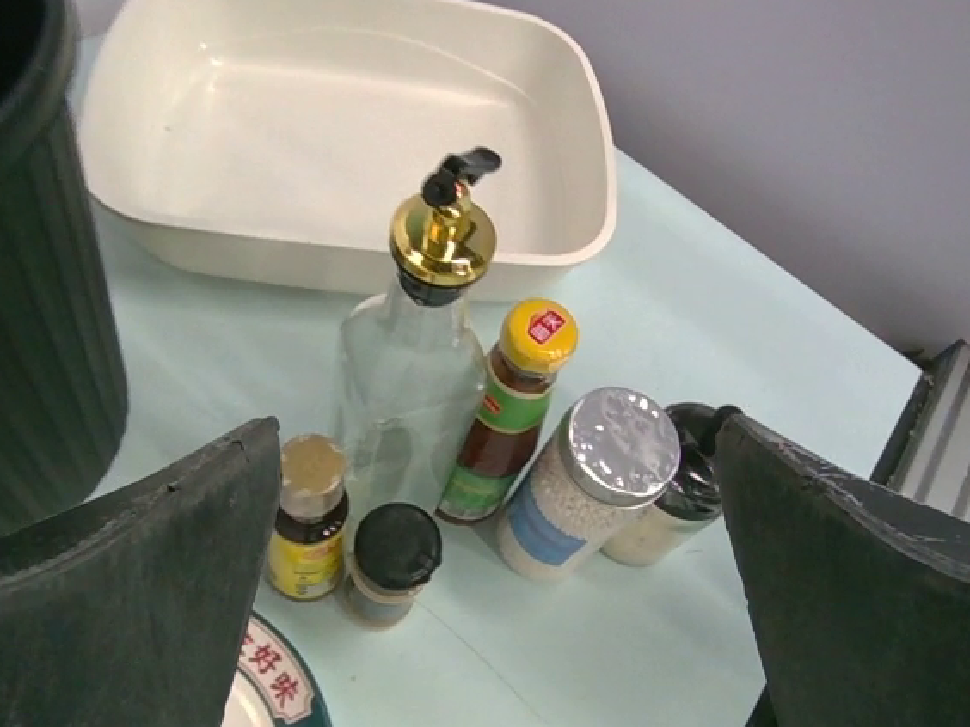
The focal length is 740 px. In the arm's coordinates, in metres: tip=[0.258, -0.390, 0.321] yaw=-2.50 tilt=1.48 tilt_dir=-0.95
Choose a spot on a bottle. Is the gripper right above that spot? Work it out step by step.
Bottle: pixel (411, 358)
Where the gripper would land: (372, 698)
Error right in the image ≈ -0.010 m (measured in the arm's xy plane; from this camera angle, the point appears right of the landing spot)
Error up in the image ≈ 0.084 m
Image right, in the arm's axes = (cos(yaw), sin(yaw)) = (cos(-2.50), sin(-2.50)) = (-0.801, -0.598)
Image up, in the arm's axes = (-sin(yaw), cos(yaw)) = (0.598, -0.801)
Move = error right · image right + error up · image up = -0.010 · (-0.801, -0.598) + 0.084 · (0.598, -0.801) = (0.058, -0.061) m
Target = tip + move = (0.258, -0.390) + (0.058, -0.061) = (0.316, -0.451) m
Length of the move = √(0.058² + (-0.061)²) = 0.084 m
Lined up (within 0.02 m)? 0.084 ≥ 0.02, so no
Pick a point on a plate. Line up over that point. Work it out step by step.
Plate: pixel (274, 720)
Where the gripper would land: (372, 698)
Error right in the image ≈ -0.049 m
Error up in the image ≈ -0.015 m
Image right, in the arm's axes = (cos(yaw), sin(yaw)) = (cos(-2.50), sin(-2.50)) = (-0.801, -0.598)
Image up, in the arm's axes = (-sin(yaw), cos(yaw)) = (0.598, -0.801)
Move = error right · image right + error up · image up = -0.049 · (-0.801, -0.598) + (-0.015) · (0.598, -0.801) = (0.030, 0.041) m
Target = tip + move = (0.258, -0.390) + (0.030, 0.041) = (0.288, -0.349) m
Length of the move = √(0.030² + 0.041²) = 0.051 m
Lined up before the move (within 0.02 m)? 0.051 ≥ 0.02, so no
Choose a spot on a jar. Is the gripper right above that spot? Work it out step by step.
Jar: pixel (599, 475)
Where the gripper would land: (372, 698)
Error right in the image ≈ 0.082 m
Error up in the image ≈ 0.072 m
Image right, in the arm's axes = (cos(yaw), sin(yaw)) = (cos(-2.50), sin(-2.50)) = (-0.801, -0.598)
Image up, in the arm's axes = (-sin(yaw), cos(yaw)) = (0.598, -0.801)
Move = error right · image right + error up · image up = 0.082 · (-0.801, -0.598) + 0.072 · (0.598, -0.801) = (-0.023, -0.107) m
Target = tip + move = (0.258, -0.390) + (-0.023, -0.107) = (0.235, -0.497) m
Length of the move = √((-0.023)² + (-0.107)²) = 0.109 m
Lined up (within 0.02 m)? 0.109 ≥ 0.02, so no
